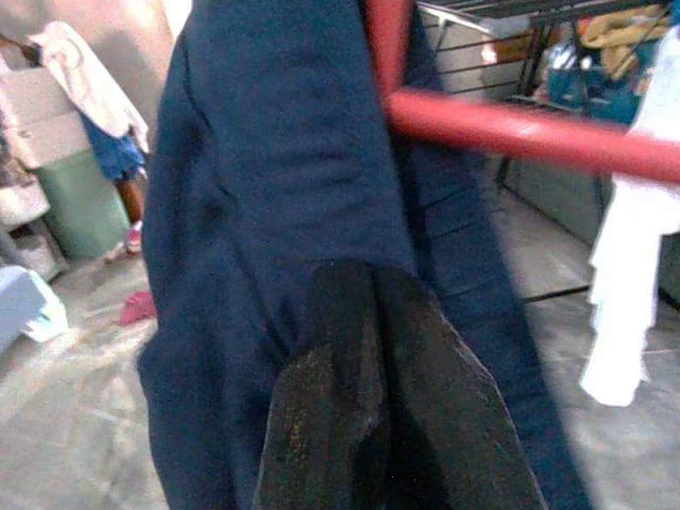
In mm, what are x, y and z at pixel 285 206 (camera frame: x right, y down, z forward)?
(-13, -11, 99)

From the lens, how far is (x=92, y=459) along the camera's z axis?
107.0 cm

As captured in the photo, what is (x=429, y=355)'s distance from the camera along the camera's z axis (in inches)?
2.50

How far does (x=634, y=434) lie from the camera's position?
890mm

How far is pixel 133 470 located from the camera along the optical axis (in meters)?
1.02

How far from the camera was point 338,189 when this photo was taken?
0.09 m

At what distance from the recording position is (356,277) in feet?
0.26

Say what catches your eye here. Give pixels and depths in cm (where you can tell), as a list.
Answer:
- red hanger bar (531, 133)
- dark blue garment (275, 211): 10.0 cm

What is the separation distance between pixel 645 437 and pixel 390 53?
107.8 centimetres

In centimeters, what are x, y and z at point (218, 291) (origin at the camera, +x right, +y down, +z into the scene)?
(-3.3, 1.0, 11.3)

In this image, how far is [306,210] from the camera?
0.10 metres

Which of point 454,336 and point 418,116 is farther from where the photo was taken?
point 418,116

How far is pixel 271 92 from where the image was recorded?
93 millimetres

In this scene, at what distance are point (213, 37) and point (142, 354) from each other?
0.08m

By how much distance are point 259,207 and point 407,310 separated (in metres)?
0.05

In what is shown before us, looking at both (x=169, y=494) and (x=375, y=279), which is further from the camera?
(x=169, y=494)

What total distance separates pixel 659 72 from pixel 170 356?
0.85m
